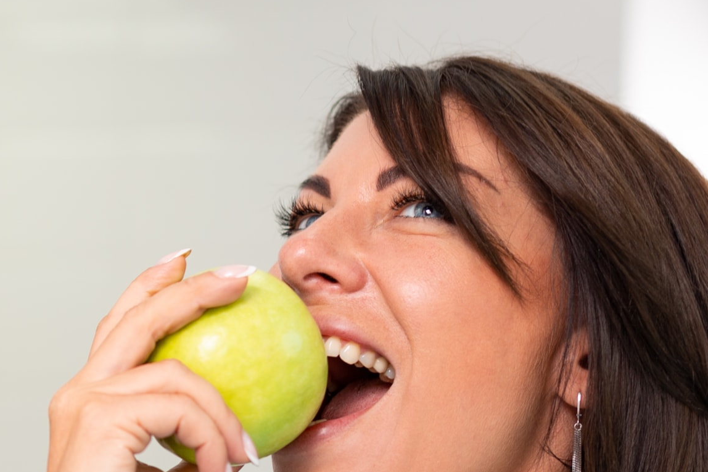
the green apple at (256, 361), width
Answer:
0.07 m
